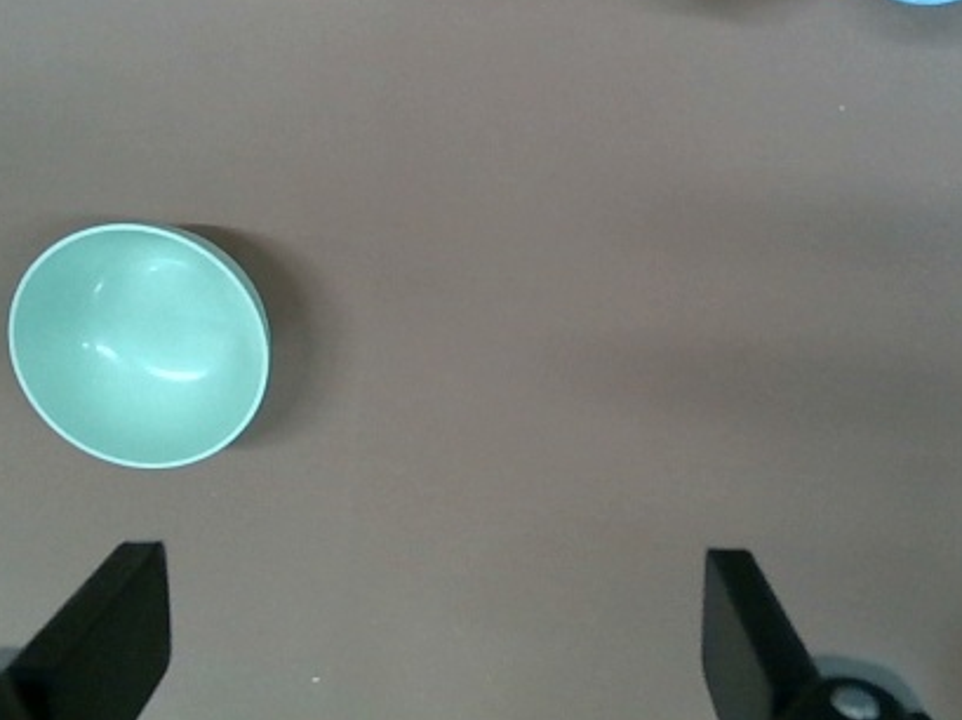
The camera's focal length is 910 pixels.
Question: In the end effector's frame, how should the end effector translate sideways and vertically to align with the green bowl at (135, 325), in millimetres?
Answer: 196mm to the left; 32mm down

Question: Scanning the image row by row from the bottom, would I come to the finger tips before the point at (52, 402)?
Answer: Yes

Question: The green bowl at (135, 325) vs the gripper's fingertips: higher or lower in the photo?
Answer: Higher

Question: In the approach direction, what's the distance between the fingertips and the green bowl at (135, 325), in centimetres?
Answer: Approx. 35.3cm

